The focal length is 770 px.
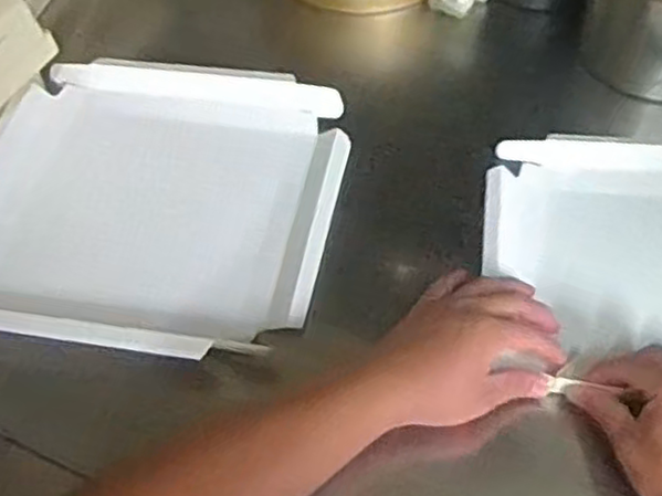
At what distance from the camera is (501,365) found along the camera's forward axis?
0.55 metres

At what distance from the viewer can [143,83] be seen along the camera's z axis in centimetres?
79.7

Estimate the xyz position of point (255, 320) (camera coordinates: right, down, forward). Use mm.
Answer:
(-64, 63, 660)

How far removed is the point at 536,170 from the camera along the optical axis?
71.4 centimetres

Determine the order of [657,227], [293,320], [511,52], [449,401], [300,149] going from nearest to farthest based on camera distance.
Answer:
[449,401]
[293,320]
[657,227]
[300,149]
[511,52]

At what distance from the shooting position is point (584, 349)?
615 millimetres

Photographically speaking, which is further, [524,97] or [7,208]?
[524,97]

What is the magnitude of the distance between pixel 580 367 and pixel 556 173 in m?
0.20

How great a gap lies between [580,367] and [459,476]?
0.13m

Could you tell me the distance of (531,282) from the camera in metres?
0.64

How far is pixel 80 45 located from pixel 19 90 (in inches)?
8.38

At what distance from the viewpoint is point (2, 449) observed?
4.602 ft

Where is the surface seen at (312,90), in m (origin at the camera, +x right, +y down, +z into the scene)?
(-0.017, -0.155, 0.764)

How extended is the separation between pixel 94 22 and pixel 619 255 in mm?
658

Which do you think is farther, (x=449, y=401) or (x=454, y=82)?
(x=454, y=82)

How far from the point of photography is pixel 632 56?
783mm

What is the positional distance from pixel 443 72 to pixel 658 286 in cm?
40.0

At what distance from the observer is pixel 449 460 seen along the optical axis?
1.892ft

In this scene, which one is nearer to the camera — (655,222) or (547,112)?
(655,222)

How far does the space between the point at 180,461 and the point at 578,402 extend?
289 millimetres

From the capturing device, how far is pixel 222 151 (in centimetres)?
77.2

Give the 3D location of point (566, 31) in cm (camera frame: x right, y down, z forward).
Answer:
(26.4, -24.1, 85.5)

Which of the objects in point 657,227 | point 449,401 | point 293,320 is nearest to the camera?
point 449,401
